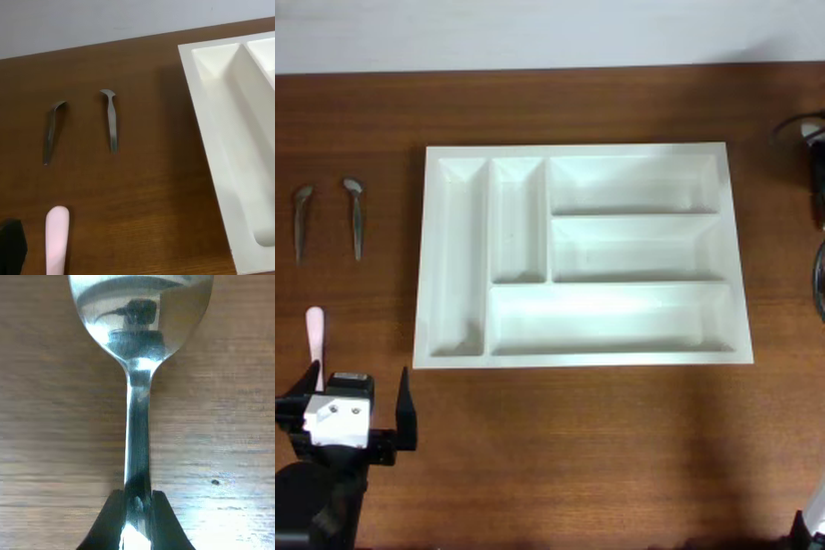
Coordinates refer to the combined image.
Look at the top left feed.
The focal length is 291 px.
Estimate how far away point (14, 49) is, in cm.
57.9
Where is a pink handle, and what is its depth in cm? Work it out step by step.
Location: (56, 246)
Edges: (44, 247), (66, 248)
Span in pixels = sqrt((66 - 44)**2 + (248 - 247)**2) = 22 px
Actual span ~ 2.0 cm
Distance = focal length * actual span / span in pixels = 291 * 2.0 / 22 = 26.5 cm
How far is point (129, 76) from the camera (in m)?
0.472
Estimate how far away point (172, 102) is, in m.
0.404
